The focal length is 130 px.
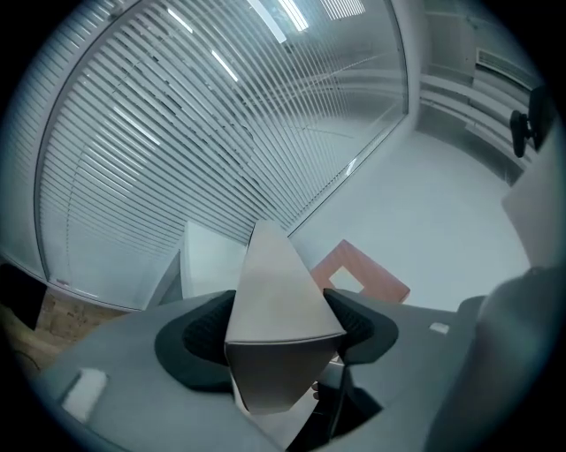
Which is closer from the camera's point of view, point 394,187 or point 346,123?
point 346,123

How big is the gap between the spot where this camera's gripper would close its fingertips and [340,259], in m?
0.305

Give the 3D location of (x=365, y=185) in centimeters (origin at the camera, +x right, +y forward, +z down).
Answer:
(59.5, 85.1, -27.4)

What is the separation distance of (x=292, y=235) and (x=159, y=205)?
651 mm

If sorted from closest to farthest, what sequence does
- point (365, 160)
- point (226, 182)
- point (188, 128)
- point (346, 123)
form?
point (188, 128), point (226, 182), point (346, 123), point (365, 160)

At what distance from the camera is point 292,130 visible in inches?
17.23

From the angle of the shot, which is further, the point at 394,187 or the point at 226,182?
the point at 394,187

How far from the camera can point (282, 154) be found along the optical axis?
1.596ft

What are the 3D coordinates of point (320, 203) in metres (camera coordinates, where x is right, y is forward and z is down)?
(0.219, 0.757, -0.119)

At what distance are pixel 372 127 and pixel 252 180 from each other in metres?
0.840

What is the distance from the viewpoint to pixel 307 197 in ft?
2.391

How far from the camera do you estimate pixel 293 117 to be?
0.406 m

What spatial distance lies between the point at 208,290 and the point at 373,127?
115.1cm

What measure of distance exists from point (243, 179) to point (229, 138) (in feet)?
0.499

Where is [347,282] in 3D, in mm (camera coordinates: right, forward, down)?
(164, 305, 150)

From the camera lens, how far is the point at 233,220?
536 mm

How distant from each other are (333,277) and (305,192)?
47.7 centimetres

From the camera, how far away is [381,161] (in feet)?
2.749

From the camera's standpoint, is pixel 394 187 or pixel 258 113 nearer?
pixel 258 113

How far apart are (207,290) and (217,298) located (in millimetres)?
230

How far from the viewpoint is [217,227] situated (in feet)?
1.663

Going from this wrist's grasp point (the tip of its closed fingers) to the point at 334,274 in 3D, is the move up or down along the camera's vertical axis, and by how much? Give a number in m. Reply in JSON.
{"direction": "down", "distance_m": 0.087}

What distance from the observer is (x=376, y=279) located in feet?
0.853

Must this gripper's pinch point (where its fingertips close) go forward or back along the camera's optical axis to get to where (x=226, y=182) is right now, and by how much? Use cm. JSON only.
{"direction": "forward", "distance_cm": 32.1}

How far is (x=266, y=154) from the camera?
452 millimetres

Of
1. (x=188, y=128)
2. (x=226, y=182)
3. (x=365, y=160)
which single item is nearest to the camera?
(x=188, y=128)

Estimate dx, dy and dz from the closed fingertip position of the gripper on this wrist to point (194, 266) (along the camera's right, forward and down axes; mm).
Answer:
(-224, 171, 50)
